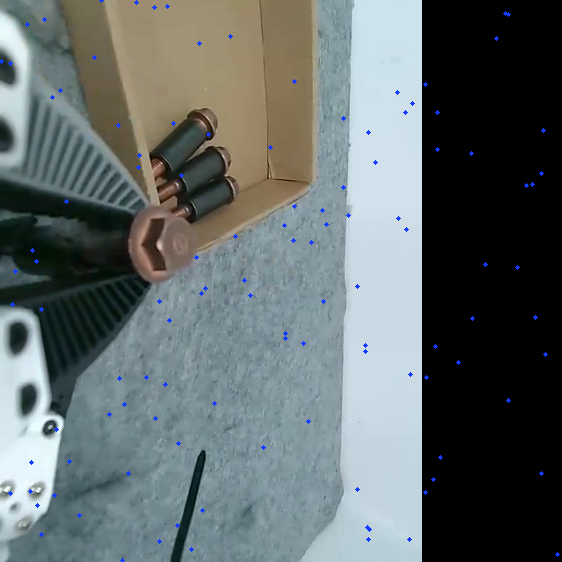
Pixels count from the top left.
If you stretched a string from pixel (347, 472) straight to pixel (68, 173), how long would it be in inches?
27.6 in

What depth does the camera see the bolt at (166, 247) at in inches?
4.2 in

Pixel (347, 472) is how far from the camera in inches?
25.5 in

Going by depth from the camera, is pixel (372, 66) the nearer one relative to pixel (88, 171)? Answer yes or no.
No

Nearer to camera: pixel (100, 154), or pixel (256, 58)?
Pixel (100, 154)

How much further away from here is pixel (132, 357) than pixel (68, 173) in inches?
7.0 in

